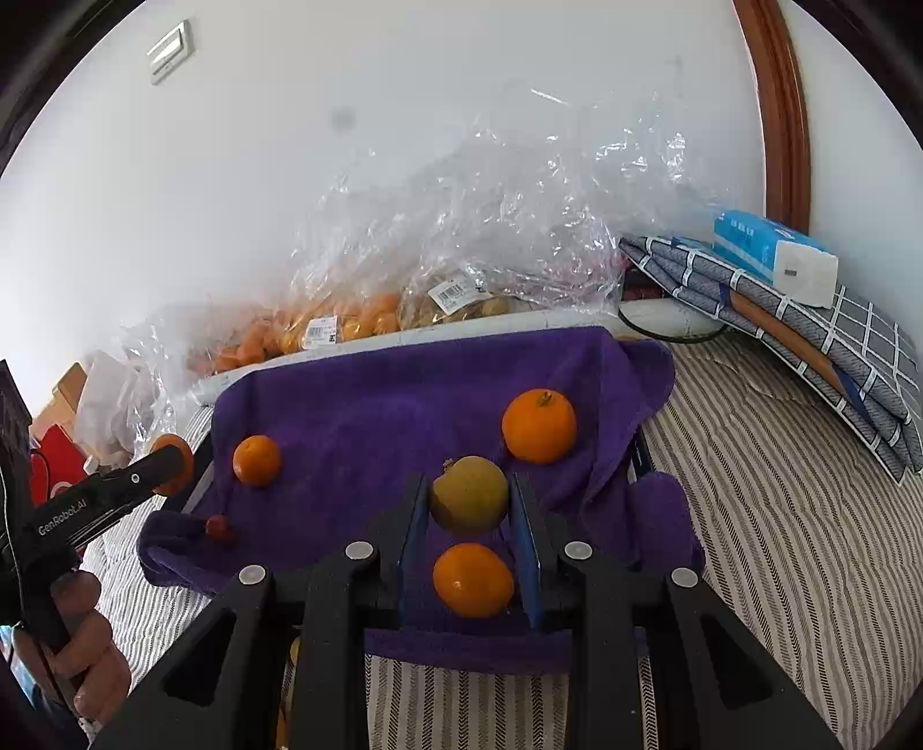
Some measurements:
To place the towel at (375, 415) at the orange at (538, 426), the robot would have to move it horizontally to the right in the image.
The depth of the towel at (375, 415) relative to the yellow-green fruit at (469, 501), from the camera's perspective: farther.
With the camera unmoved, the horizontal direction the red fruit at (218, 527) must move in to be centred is right.
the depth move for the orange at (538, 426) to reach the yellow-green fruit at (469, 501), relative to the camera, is closer
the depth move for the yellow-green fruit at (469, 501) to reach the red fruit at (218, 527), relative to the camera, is farther
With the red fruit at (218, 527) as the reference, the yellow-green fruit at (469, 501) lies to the right in the picture.
